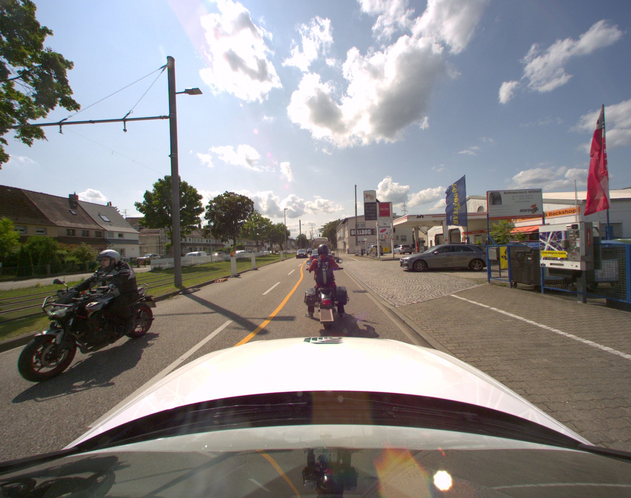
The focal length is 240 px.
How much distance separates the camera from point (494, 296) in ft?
20.2

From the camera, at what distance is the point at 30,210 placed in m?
29.0

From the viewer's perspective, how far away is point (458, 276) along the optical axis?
390 inches

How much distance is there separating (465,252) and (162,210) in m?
25.5

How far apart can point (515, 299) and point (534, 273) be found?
159 cm

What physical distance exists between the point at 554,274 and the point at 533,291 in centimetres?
105

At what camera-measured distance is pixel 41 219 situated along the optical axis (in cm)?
2911

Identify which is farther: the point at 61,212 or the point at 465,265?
the point at 61,212

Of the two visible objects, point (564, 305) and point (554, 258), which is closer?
point (564, 305)

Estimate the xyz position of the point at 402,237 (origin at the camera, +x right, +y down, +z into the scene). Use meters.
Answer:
(20.78, -2.39, 59.59)

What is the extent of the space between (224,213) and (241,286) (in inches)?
1338

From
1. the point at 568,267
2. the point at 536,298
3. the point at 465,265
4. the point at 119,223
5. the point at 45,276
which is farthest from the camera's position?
the point at 119,223

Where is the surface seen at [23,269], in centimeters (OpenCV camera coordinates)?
(-2350, 174, 1870)

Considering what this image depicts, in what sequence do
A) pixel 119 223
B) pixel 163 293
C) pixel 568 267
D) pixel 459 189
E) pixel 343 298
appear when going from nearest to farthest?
pixel 343 298 → pixel 163 293 → pixel 568 267 → pixel 459 189 → pixel 119 223

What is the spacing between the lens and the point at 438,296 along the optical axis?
21.9 feet

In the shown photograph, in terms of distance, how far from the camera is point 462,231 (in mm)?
37447

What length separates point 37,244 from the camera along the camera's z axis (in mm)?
22194

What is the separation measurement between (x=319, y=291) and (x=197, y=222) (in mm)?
27920

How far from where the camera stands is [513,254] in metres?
7.17

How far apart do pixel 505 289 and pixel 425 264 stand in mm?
5470

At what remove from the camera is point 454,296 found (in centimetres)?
660

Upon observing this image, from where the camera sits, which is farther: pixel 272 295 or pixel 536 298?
pixel 272 295

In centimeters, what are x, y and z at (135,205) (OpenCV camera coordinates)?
(-1822, -409, 2338)
